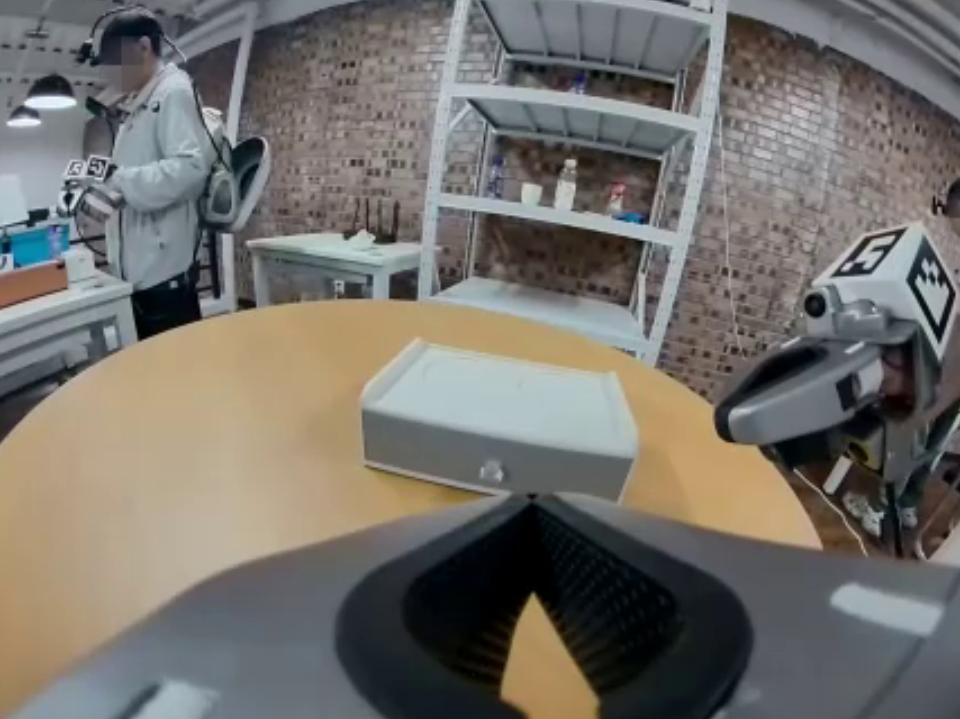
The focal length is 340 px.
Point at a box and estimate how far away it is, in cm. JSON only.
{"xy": [450, 416], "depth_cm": 27.6}
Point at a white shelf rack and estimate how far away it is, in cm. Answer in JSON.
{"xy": [585, 30], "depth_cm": 116.9}
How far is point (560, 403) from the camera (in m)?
0.32
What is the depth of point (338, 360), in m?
0.47
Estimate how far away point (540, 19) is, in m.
1.14
